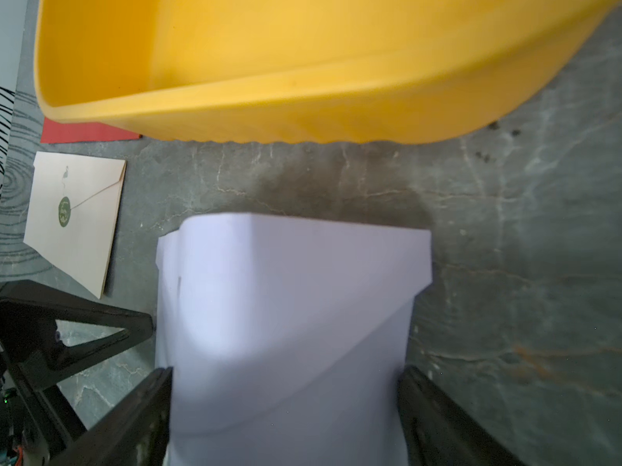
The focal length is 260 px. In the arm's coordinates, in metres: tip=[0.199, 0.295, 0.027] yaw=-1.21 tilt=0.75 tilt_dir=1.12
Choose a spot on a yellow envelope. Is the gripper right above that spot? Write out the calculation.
Yellow envelope: at (78, 183)
Where the gripper would land: (319, 356)
Offset right in the image ≈ -0.262 m
Offset up in the image ≈ 0.101 m
Image right, in the arm's axes = (cos(yaw), sin(yaw)) = (cos(-1.21), sin(-1.21)) = (0.353, -0.936)
Image up, in the arm's axes = (-sin(yaw), cos(yaw)) = (0.936, 0.353)
Move = offset right × image right + offset up × image up = -0.262 × (0.353, -0.936) + 0.101 × (0.936, 0.353) = (0.002, 0.281) m
Goal = tip + move = (0.199, 0.295) + (0.002, 0.281) = (0.201, 0.576) m
Distance to move = √(0.002² + 0.281²) = 0.281 m
Lined up (within 0.02 m)? 0.281 ≥ 0.02, so no
